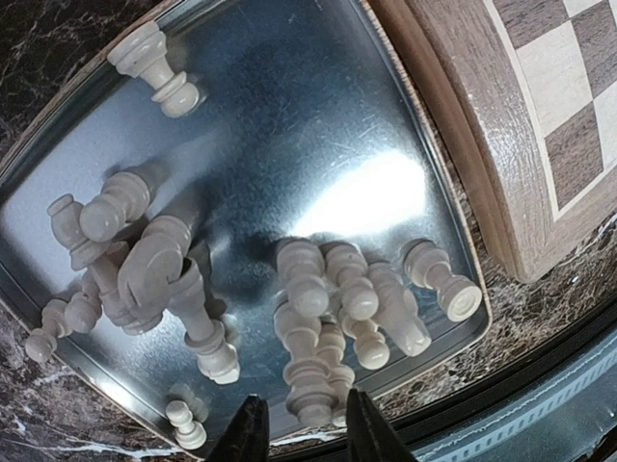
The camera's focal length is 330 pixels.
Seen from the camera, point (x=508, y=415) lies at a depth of 191 mm.
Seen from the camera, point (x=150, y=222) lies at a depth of 99 mm.
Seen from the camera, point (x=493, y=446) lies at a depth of 215 mm.
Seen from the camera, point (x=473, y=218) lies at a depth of 119 mm.
